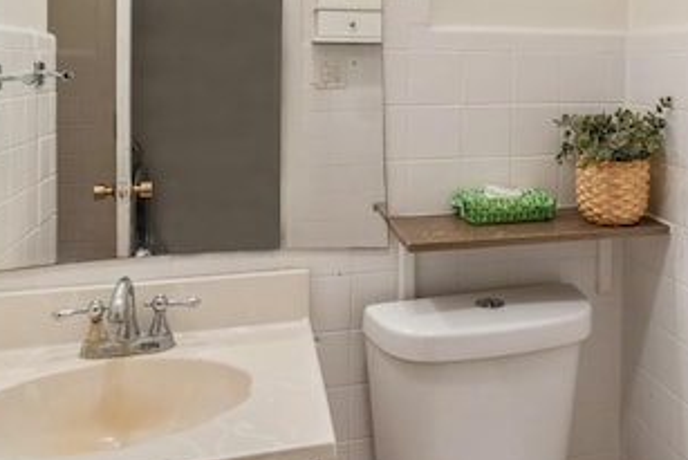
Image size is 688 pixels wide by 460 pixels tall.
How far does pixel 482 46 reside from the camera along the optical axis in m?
1.64

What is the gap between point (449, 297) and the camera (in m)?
1.63

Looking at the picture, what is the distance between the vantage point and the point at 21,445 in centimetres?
136

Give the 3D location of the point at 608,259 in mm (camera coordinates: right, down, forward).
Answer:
(568, 63, 1715)

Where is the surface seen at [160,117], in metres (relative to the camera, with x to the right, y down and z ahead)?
(-0.32, -0.20, 1.54)

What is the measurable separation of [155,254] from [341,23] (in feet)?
1.80

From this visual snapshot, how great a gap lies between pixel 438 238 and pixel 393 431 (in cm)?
38

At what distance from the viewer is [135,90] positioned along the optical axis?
1.53 metres

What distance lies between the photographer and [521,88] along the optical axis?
1.66 meters

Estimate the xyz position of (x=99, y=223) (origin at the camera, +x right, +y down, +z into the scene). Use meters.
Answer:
(-0.42, -0.01, 1.55)

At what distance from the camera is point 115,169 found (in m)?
1.55

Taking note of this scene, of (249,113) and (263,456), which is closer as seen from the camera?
(263,456)

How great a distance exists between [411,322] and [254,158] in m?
0.42

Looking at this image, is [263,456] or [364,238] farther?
[364,238]

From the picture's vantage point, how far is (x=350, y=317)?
164 cm

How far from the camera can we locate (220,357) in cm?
145

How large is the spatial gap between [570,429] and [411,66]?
2.67ft

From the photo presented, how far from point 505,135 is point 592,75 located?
232mm

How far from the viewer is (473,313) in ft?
5.03

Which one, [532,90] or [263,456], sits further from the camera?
[532,90]

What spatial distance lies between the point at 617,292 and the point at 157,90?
1.02m
